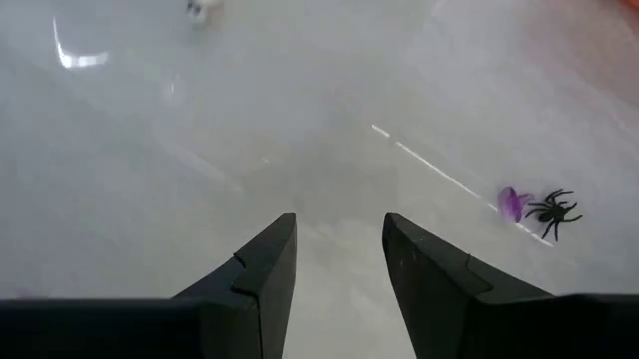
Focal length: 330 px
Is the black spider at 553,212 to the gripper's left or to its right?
right

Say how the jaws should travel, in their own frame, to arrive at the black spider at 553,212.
Right by 5.8 inches; down by 1.6 inches; forward by 3.9 inches.

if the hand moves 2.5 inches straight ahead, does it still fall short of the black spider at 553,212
Yes.

